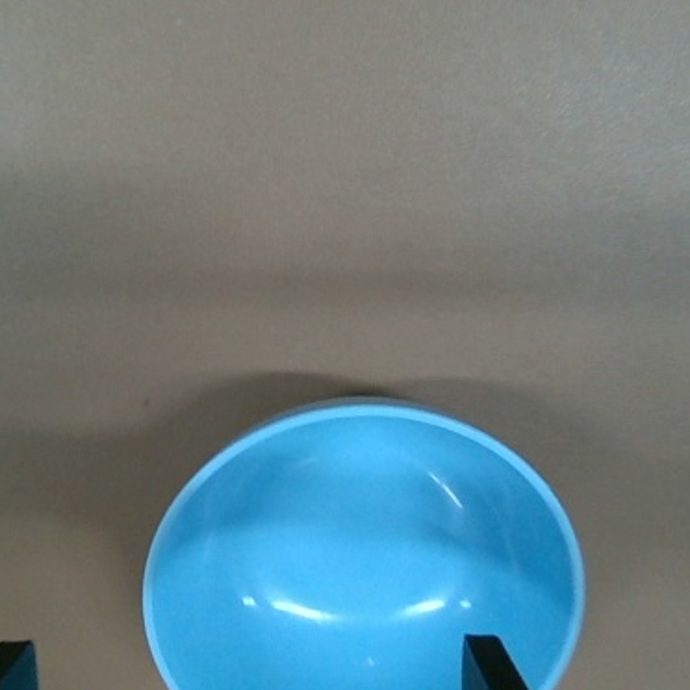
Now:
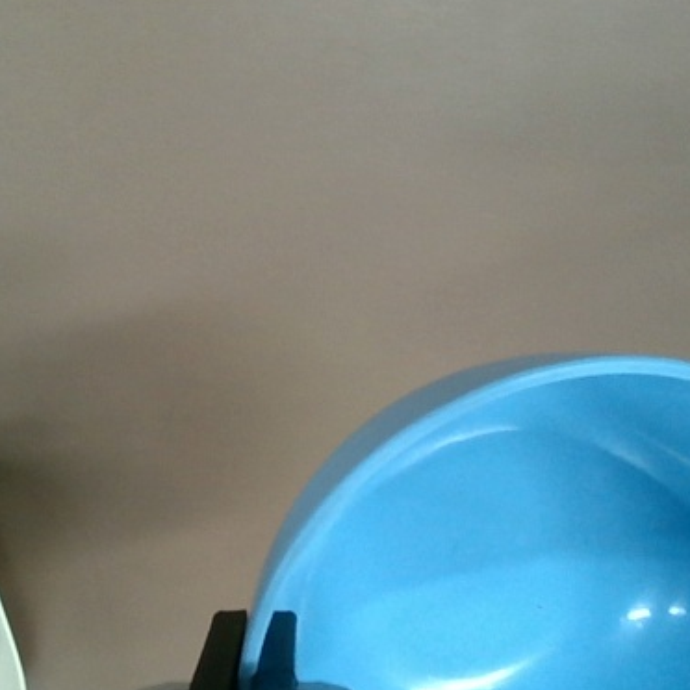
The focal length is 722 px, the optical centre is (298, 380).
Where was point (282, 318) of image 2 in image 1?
[582, 681]
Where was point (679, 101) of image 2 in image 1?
out of view
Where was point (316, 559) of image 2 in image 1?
moved
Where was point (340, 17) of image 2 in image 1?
out of view
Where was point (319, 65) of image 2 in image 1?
out of view
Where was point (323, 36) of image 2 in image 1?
out of view
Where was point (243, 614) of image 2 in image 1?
on the gripper
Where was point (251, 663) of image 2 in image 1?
on the gripper
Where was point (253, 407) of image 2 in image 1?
out of view
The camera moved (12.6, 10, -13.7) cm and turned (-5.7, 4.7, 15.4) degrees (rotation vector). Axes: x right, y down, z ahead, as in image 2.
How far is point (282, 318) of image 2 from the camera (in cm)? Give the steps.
Match in image 1: (582, 681)
Lens distortion: small
Corrected for the turn = (582, 681) rotated by (5.7, -4.7, -15.4) degrees = (564, 521)
Disparity in x = 564 - 282 = 282 px
Pixels from centre = 564 - 298 = 266 px
Depth = (focal length * move right - pixels from centre * move ahead) / disparity = (722 * 12.6 - 266 * (-13.7)) / 282 = (9097.2 - (-3644.2)) / 282 = 12741.4 / 282 = 45.2 cm
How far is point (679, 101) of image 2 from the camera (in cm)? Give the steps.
Match in image 1: out of view, so can't triangulate
Depth ~ 43.8 cm
